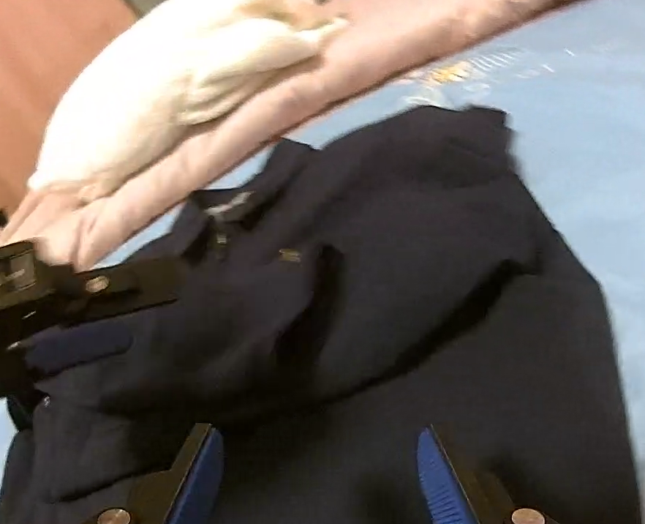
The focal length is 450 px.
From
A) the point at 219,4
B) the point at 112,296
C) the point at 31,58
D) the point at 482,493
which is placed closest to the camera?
the point at 482,493

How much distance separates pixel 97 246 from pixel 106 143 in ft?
0.51

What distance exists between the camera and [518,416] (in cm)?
14.8

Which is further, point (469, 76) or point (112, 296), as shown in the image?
point (469, 76)

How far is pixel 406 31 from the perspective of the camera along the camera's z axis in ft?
1.54

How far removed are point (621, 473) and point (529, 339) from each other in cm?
6.8

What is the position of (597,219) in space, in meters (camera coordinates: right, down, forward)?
(0.136, -0.025, 0.193)

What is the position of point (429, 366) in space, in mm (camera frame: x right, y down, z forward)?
(46, 44, 185)

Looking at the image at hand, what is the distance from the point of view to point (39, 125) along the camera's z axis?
1054 millimetres

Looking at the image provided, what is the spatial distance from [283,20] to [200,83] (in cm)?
12.7

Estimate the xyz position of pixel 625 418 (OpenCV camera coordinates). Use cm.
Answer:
(10.6, 5.1, 12.3)

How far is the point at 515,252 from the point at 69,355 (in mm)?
194

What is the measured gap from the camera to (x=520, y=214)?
0.634 ft

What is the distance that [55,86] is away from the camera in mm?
995

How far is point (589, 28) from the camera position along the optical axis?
0.35m

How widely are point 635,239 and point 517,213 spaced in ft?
0.20

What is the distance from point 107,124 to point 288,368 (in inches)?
18.72

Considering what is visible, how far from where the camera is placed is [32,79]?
96.4cm

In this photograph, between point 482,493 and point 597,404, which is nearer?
point 482,493

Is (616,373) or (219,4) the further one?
(219,4)

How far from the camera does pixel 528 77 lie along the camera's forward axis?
336 mm

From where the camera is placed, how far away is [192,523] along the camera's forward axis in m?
0.08

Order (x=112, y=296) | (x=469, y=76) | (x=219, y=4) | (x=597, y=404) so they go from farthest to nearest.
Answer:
(x=219, y=4), (x=469, y=76), (x=112, y=296), (x=597, y=404)
